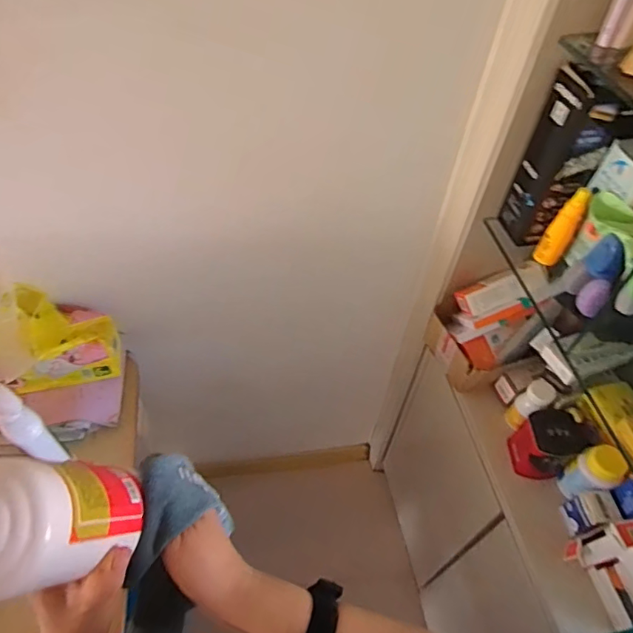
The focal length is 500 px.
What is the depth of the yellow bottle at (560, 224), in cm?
70.0
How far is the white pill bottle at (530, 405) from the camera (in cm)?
84.0
